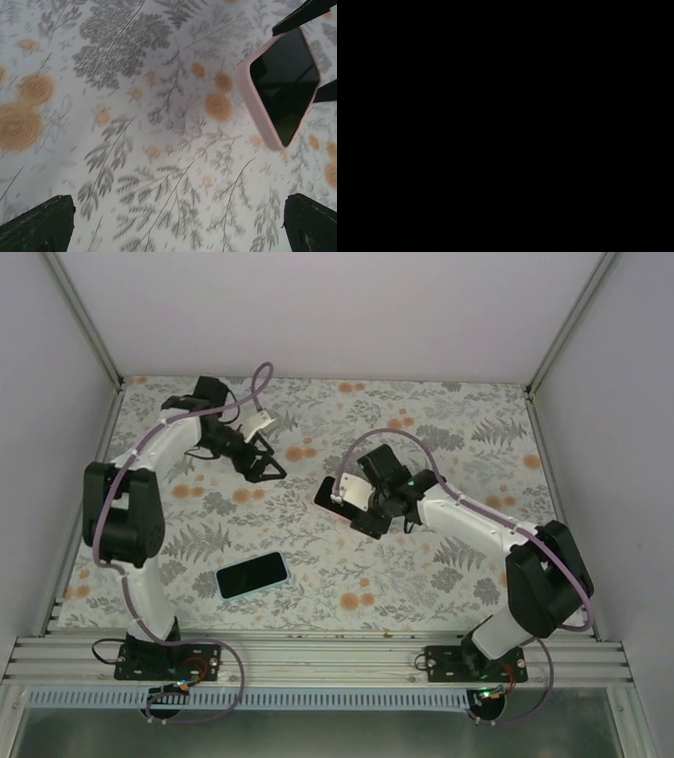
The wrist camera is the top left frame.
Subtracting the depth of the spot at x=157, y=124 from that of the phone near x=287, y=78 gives -6.1 centimetres.
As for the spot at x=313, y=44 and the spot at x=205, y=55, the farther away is the spot at x=313, y=44.
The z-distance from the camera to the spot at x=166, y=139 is 25.1 centimetres.
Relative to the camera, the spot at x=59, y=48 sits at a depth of 24.3 centimetres.
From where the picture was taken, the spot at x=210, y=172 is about 25.6 centimetres away.
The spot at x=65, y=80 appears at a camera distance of 23.4 centimetres.
